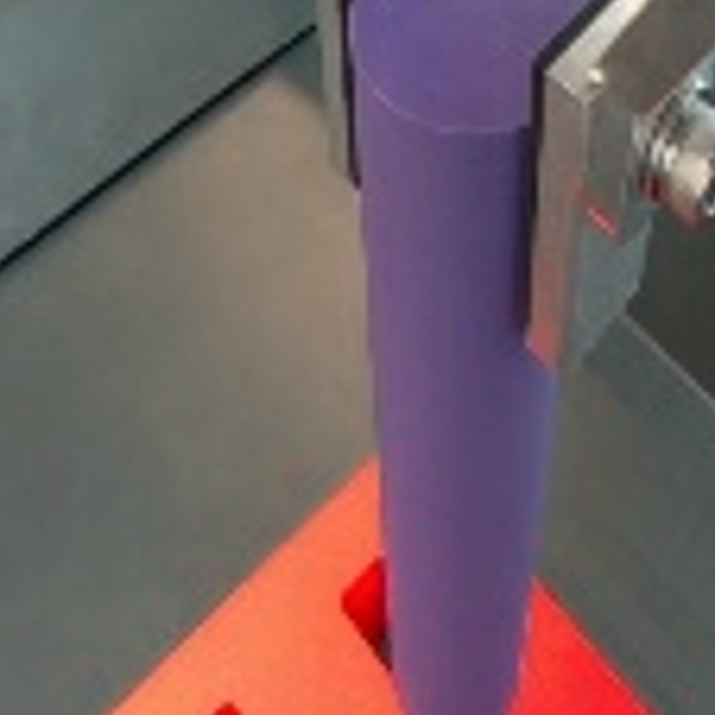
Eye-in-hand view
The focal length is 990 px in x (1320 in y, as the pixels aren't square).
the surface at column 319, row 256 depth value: 52.4 cm
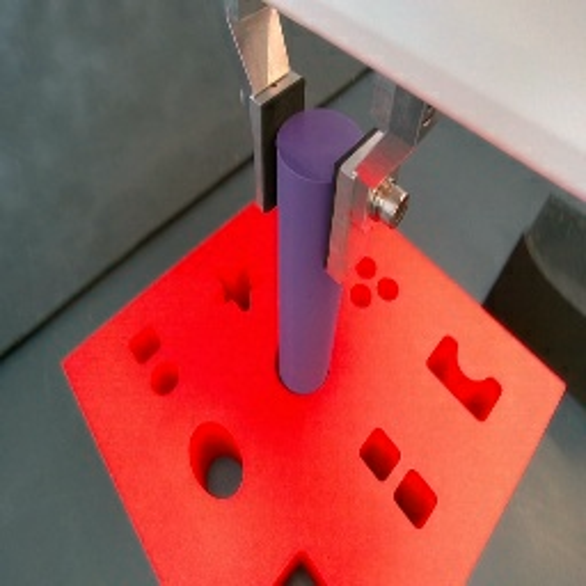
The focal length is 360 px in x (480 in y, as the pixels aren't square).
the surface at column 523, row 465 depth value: 19.9 cm
